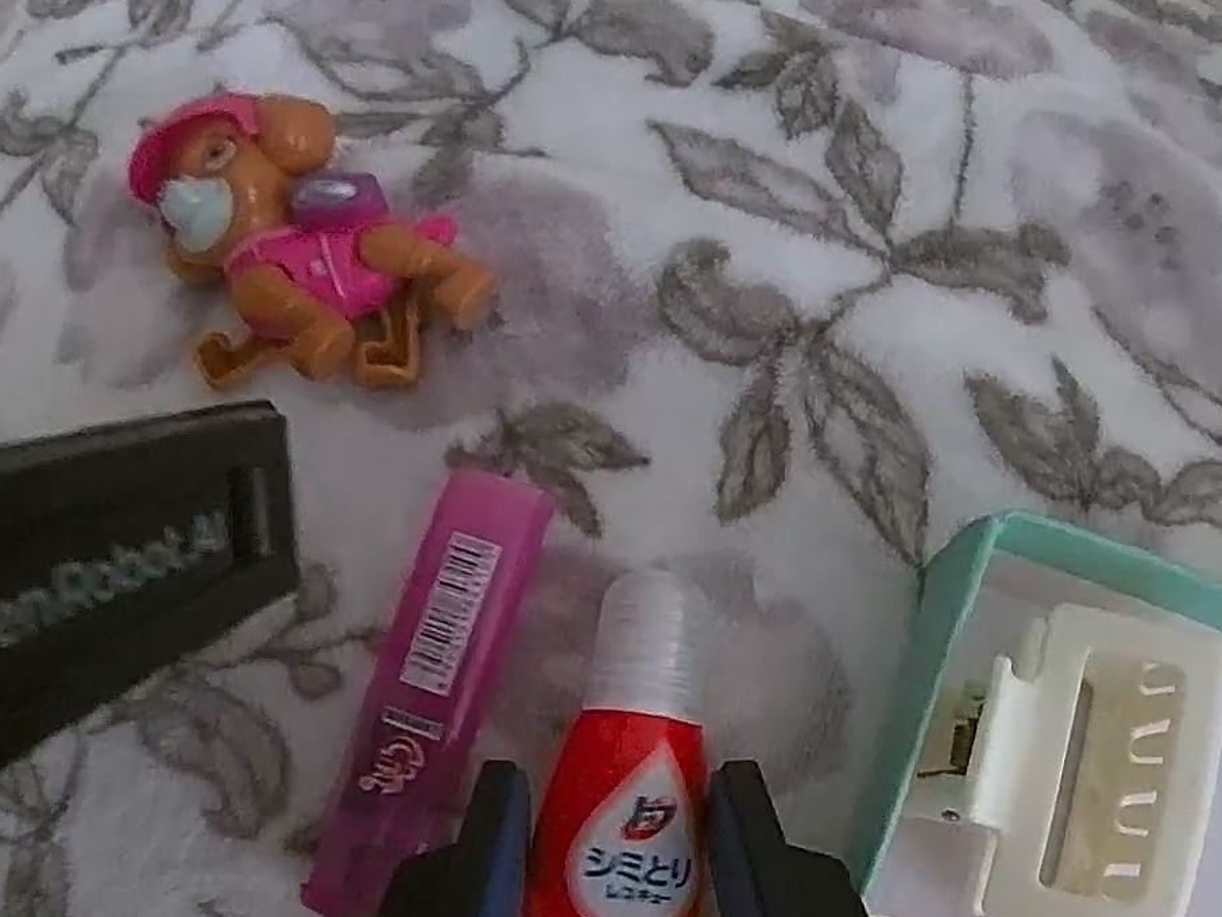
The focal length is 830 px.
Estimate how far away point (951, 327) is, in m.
0.148
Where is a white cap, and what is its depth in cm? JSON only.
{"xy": [646, 656], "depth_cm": 12.7}
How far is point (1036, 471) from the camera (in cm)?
14.6
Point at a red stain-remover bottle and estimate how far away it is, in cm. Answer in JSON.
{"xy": [617, 851], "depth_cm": 10.9}
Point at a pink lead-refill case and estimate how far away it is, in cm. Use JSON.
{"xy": [406, 765], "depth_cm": 12.9}
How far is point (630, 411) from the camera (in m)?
0.153
